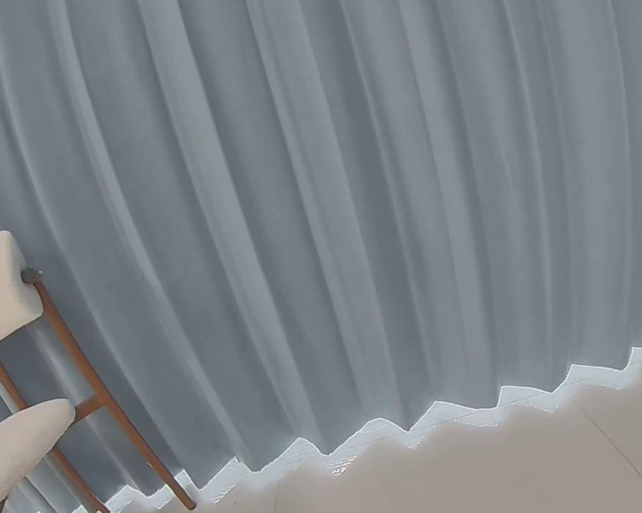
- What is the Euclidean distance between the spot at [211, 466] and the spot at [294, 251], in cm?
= 62.6
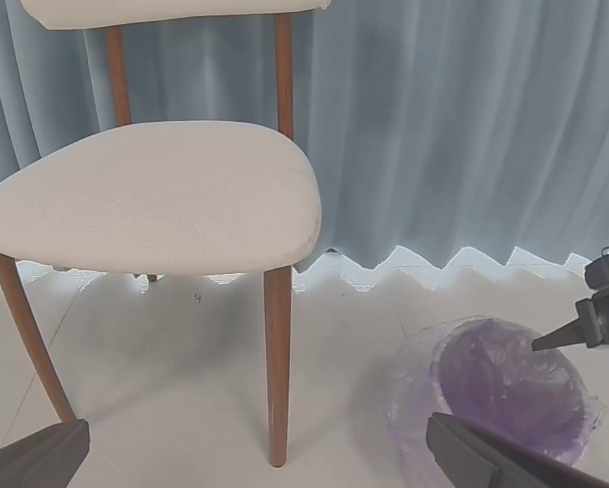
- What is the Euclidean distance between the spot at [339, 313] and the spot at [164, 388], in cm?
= 45.4
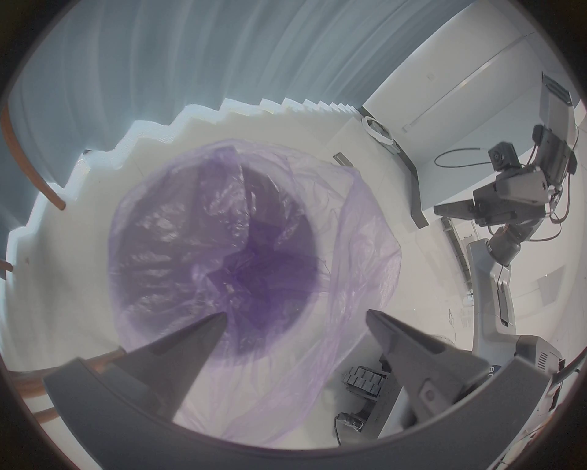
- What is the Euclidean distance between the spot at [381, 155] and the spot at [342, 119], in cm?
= 44.7
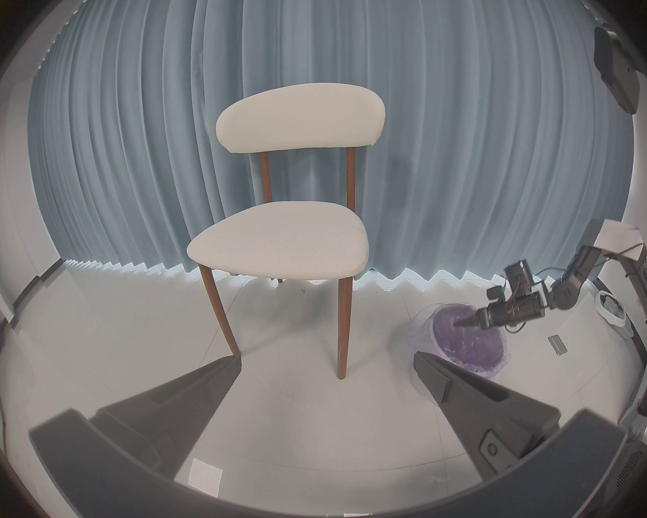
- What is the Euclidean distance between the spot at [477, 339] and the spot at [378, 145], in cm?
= 73.2
